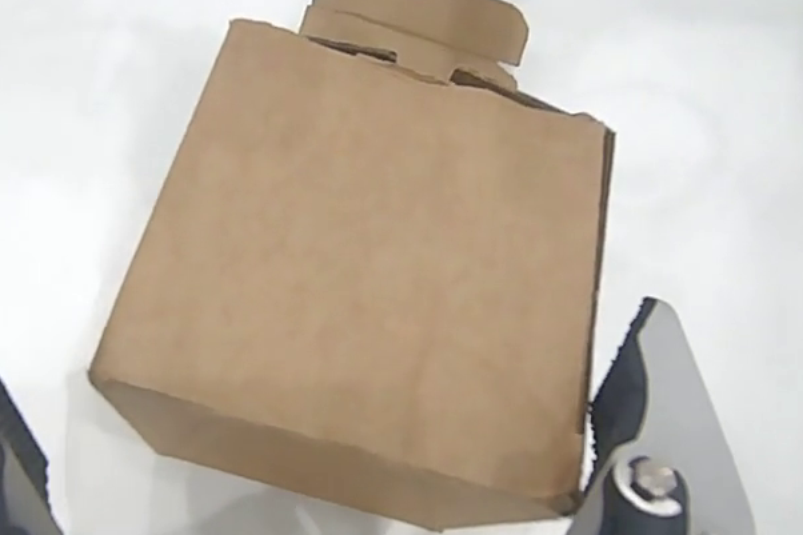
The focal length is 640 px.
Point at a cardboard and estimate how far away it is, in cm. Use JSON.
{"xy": [358, 299], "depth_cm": 10.3}
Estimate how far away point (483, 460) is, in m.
0.097
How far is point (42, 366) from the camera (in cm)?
17.5
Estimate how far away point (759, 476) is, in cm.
18.4
